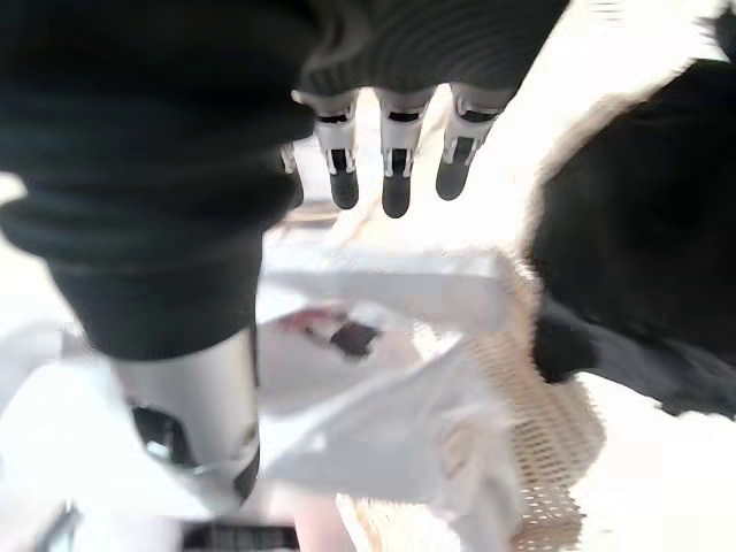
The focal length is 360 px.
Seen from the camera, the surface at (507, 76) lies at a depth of 3 in.
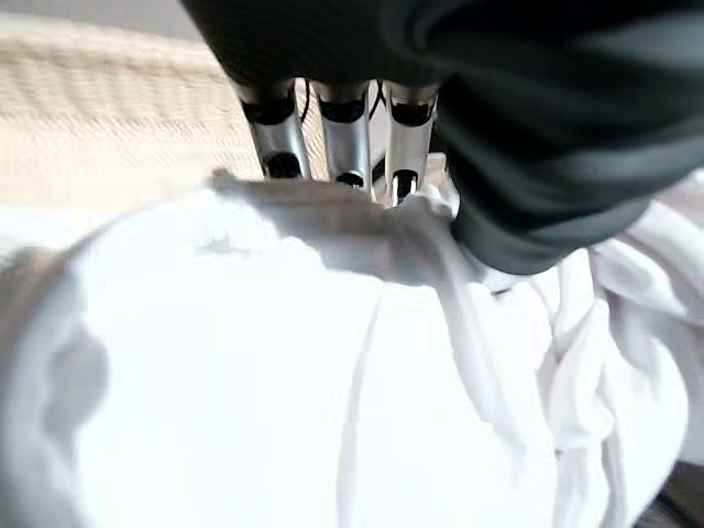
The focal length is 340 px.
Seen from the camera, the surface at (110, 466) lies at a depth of 3 in.
